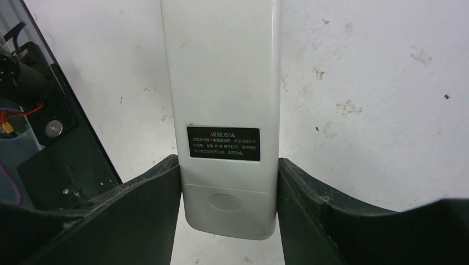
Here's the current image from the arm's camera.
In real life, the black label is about 36 millimeters long.
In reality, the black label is 16 millimeters wide.
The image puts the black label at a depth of 118 millimeters.
